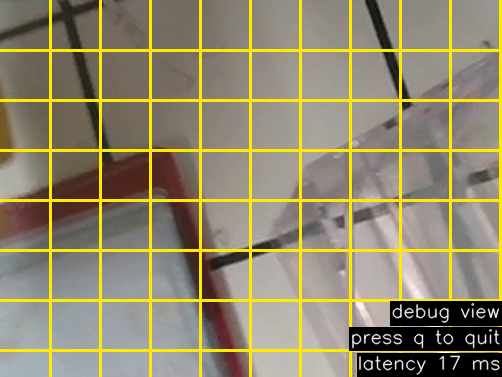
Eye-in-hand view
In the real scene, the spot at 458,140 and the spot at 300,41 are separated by 0.06 m, point to point.
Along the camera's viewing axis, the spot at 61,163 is 0.25 m out.
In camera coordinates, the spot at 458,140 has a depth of 0.22 m.
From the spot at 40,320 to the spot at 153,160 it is 0.06 m.
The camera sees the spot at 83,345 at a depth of 0.22 m.
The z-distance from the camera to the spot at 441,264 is 0.22 m.
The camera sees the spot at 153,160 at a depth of 0.24 m.
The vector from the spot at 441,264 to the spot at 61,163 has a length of 0.13 m.
